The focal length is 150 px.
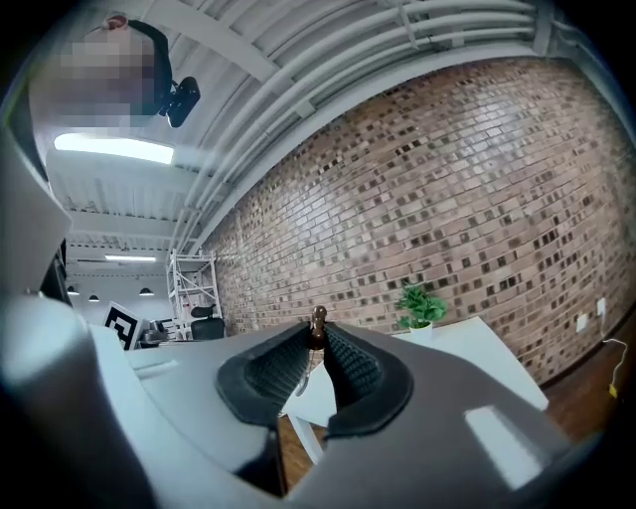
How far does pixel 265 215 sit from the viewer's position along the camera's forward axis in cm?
139.1

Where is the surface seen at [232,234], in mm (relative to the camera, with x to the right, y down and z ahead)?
(-1129, -217, 1780)

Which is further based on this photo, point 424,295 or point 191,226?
point 191,226

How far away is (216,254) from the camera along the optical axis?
2.08 m

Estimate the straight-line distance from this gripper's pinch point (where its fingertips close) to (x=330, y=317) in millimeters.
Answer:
956

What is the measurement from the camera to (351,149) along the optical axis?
0.93 metres

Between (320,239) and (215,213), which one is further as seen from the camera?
(215,213)

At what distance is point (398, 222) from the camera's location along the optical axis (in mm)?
760

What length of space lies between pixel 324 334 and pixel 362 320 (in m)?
0.87

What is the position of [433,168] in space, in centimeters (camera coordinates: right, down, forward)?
(63.2, -45.5, 64.7)

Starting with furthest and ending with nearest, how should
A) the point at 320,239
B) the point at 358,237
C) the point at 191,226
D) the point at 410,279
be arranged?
the point at 191,226
the point at 320,239
the point at 358,237
the point at 410,279

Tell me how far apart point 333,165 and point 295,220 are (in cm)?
50.5

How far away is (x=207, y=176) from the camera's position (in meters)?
1.63

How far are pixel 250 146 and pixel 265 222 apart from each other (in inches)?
30.15

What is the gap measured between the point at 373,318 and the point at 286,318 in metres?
0.72

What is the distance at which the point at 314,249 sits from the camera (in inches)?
41.81

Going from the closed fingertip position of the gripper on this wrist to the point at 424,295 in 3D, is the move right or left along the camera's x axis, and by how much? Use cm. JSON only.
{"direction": "right", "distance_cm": 51.8}

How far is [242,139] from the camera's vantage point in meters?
1.09

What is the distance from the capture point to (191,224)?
6.947ft

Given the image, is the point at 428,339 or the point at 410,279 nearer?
the point at 428,339

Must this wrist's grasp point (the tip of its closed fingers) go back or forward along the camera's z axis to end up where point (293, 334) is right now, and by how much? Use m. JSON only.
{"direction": "back", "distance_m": 0.024}

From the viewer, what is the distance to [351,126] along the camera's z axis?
3.037ft

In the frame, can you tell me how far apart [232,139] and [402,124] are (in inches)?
61.56

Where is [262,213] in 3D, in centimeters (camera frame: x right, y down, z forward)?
(-56.1, -37.5, 141.9)

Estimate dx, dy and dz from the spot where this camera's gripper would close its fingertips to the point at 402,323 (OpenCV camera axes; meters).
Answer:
(0.405, 0.293, 0.512)

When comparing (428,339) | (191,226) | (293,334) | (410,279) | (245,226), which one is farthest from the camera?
(191,226)

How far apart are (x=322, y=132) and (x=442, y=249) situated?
122.8 centimetres
